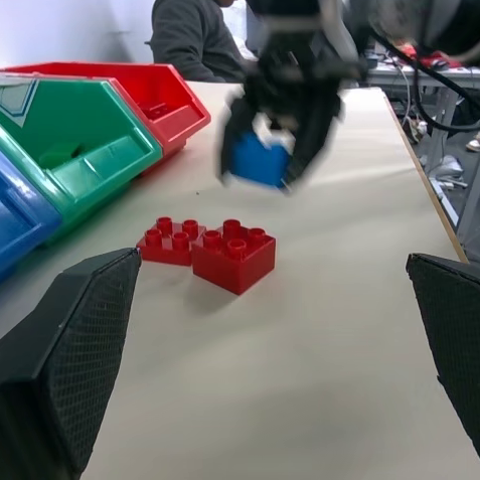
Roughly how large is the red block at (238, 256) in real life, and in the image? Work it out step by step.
Physical span ≈ 4.1 cm
Edge pixels: (200, 238), (269, 271)
Span in pixels = √((269 - 200)² + (271 - 238)²) = 76 px
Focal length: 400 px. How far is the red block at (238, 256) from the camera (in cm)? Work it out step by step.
Distance = focal length × physical span / span in pixels = 400 × 4.1 / 76 = 21.6 cm
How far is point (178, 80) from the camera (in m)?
0.405
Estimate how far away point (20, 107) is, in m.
0.317
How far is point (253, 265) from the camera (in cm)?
20.5
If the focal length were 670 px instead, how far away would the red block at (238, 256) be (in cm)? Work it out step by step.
Distance = focal length × physical span / span in pixels = 670 × 4.1 / 76 = 36.1 cm
